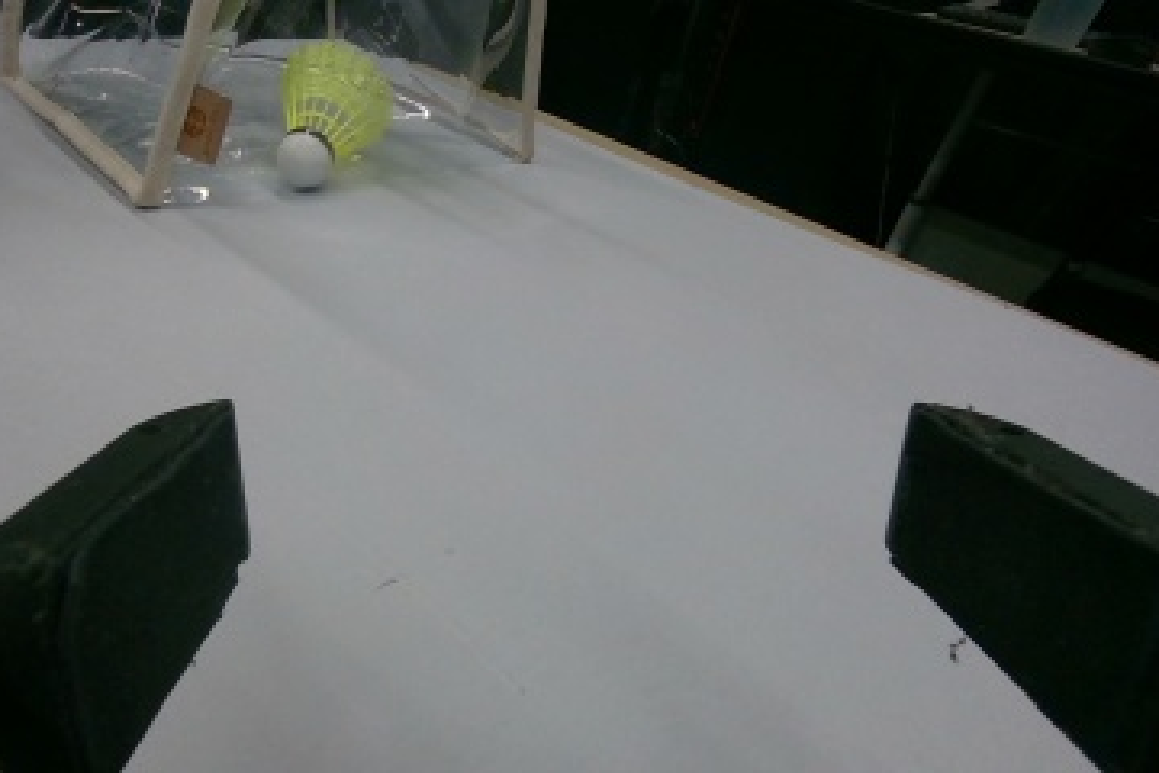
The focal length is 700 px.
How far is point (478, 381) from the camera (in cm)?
25.1
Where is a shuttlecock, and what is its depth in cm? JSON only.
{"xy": [336, 88], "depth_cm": 37.5}
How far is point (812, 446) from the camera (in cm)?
25.4
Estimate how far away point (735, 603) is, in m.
0.187
